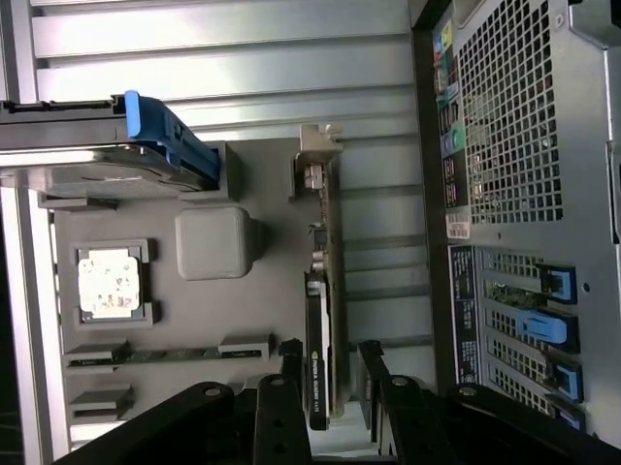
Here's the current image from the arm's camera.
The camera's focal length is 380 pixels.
Please tell me the depth of the surface at (183, 419) as seen from the camera. Use cm. Answer in JSON. -> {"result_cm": 8.6}
So is the surface at (539, 372) further from the camera than 30 centimetres, would you say? Answer in JSON. -> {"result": false}
Work out how far the surface at (407, 321) is from the camera's viewpoint. Use cm. Answer in JSON. -> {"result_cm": 30.2}
